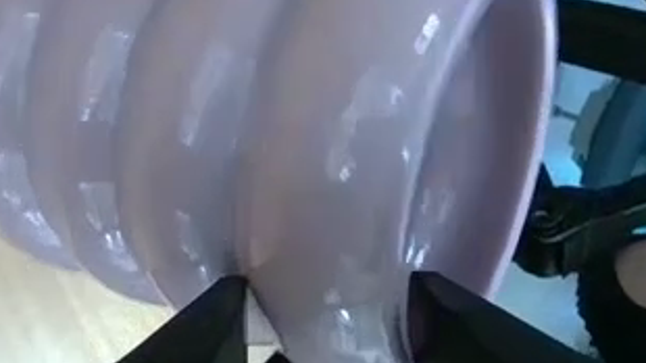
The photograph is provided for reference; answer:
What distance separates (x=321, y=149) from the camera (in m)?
0.10

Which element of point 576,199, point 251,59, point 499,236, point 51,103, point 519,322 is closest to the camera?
point 519,322

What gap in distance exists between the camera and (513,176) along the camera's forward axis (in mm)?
153

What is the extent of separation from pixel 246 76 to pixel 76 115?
0.129 ft

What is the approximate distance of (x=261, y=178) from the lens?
0.339 feet

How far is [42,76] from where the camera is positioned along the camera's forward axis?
0.425 feet

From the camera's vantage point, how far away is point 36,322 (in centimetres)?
19.3

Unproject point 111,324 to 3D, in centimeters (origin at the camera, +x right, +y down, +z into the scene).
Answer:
(-7.0, 4.7, 21.8)

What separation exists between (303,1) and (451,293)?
0.05 metres

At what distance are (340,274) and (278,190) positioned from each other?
1.5 centimetres

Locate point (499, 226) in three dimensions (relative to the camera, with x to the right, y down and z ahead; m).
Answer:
(0.039, 0.010, 0.156)

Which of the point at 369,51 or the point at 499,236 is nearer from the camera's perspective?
the point at 369,51

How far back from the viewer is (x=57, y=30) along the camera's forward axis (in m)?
0.13

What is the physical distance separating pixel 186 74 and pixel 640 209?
23.63 inches

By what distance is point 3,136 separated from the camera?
0.13m

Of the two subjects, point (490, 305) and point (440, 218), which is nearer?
point (490, 305)

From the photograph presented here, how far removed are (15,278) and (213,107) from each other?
0.11 metres

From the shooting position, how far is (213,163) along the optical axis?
0.11 meters

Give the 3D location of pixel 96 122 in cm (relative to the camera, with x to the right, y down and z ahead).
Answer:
(-4.3, -1.1, 12.4)

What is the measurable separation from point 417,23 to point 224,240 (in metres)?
0.05

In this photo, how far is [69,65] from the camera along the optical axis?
0.410 ft

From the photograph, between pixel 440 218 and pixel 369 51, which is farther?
pixel 440 218

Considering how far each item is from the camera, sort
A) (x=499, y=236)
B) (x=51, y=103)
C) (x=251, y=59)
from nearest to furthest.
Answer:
(x=251, y=59), (x=51, y=103), (x=499, y=236)
